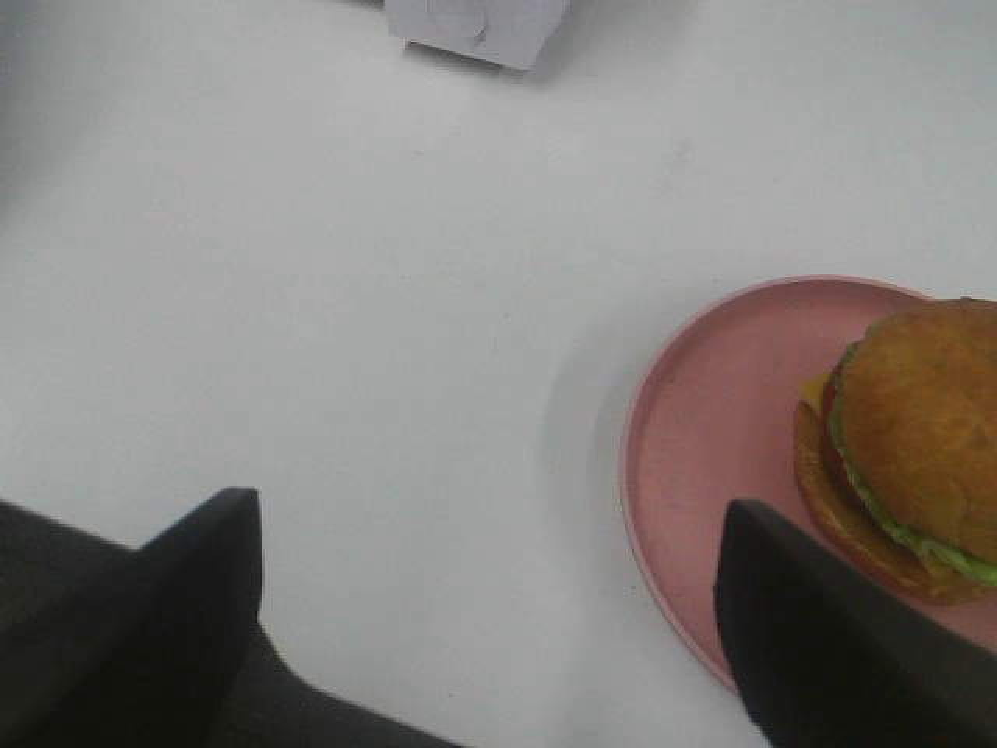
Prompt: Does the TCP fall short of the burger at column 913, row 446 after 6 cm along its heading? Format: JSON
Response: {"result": true}

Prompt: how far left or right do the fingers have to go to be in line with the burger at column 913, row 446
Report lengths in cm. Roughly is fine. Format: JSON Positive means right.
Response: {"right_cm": 15}

